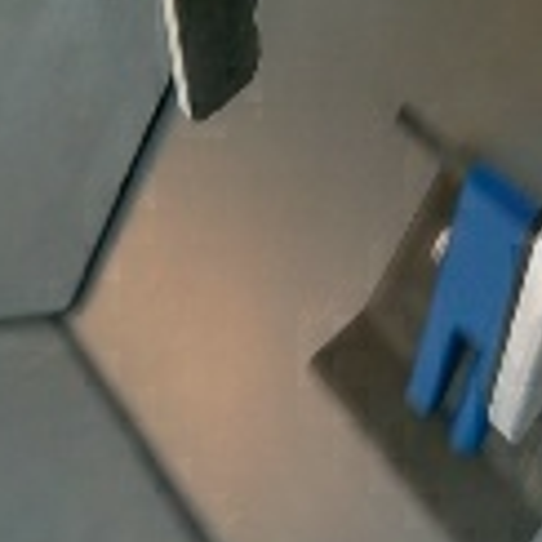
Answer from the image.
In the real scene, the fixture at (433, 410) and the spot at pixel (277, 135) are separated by 15 centimeters, point to point.
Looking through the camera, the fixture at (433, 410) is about 33 centimeters away.
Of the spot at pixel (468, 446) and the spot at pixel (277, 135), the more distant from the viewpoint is the spot at pixel (277, 135).
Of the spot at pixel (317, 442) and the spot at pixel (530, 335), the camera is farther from the spot at pixel (317, 442).
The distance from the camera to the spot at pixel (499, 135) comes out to 34 centimeters.
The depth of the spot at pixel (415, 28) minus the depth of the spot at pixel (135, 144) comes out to -9 centimeters.
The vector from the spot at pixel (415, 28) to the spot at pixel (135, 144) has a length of 18 centimeters.
